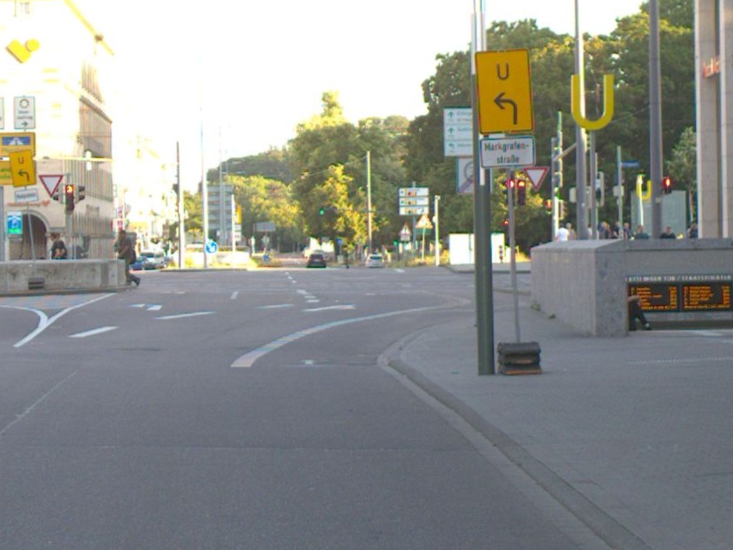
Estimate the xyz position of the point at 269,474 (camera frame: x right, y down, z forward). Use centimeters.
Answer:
(-65, 133, 2024)

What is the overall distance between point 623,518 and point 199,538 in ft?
8.37

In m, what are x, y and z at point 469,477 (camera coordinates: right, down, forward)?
(0.69, 1.35, 20.40)

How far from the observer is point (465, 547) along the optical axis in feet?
51.5

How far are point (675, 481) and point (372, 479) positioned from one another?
6.62 ft

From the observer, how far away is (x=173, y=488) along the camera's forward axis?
62.5ft

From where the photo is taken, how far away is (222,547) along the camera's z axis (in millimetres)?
15470

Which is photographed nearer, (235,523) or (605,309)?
(235,523)

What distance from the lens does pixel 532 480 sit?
20.1 metres

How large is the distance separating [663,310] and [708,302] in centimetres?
740

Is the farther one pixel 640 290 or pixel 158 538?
pixel 640 290

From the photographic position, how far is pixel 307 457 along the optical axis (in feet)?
71.2

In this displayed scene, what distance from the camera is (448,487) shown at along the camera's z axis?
1962cm

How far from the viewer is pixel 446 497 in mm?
18795

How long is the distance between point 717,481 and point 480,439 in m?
5.14

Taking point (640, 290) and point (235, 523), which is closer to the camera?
point (235, 523)

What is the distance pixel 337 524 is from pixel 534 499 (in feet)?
7.12

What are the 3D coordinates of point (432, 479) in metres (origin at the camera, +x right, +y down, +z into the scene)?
(0.44, 1.35, 20.14)

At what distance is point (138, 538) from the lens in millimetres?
15892

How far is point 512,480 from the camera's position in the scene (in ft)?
66.2

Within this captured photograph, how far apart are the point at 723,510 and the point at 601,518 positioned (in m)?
0.75
